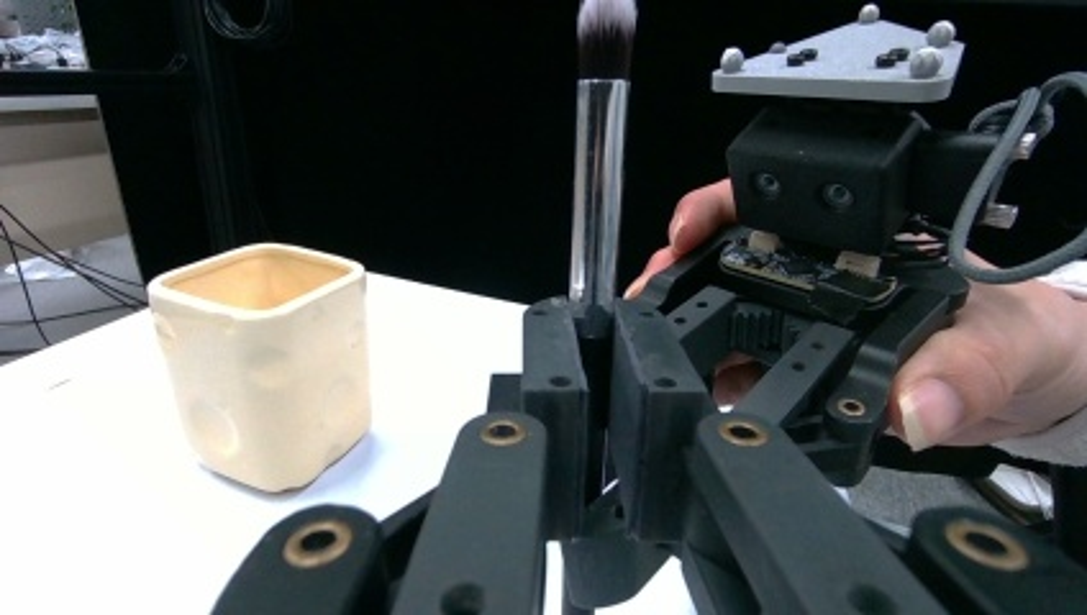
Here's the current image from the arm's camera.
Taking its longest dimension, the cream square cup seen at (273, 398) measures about 0.14 m.
